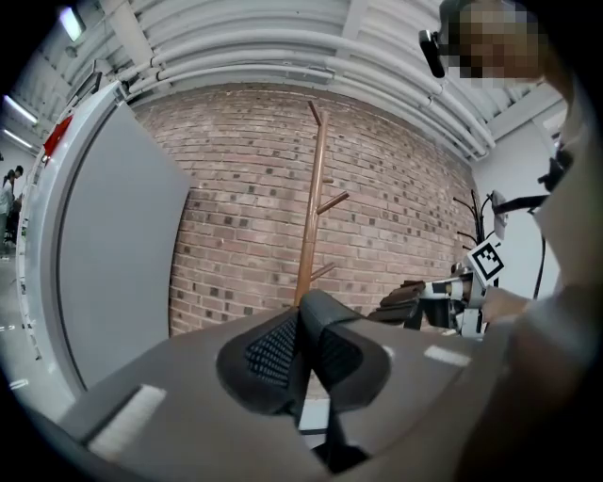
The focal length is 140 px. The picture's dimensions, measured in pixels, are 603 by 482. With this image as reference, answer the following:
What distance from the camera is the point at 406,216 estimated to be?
2.410ft

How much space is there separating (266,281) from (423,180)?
1243 mm

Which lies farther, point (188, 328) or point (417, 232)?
point (417, 232)

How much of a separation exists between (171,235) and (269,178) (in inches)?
21.31

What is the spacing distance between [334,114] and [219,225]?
3.406 feet

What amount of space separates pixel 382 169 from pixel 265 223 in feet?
2.554

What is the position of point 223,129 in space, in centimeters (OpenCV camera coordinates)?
(-46.9, -69.2, 68.9)

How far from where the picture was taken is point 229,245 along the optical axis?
625 millimetres

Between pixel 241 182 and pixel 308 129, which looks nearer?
pixel 241 182

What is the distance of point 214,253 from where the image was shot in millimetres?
614

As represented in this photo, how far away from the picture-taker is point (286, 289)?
629 millimetres

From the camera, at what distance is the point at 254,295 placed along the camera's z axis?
2.007 ft

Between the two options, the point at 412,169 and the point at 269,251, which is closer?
the point at 269,251

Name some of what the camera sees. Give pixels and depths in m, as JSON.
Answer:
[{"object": "coat rack", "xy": [313, 207], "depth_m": 0.354}]

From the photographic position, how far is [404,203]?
74.3 centimetres

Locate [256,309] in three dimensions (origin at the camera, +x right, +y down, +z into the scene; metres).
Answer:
(-0.196, 0.322, 0.605)

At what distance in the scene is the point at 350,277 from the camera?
661 mm

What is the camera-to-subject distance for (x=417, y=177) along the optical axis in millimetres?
787
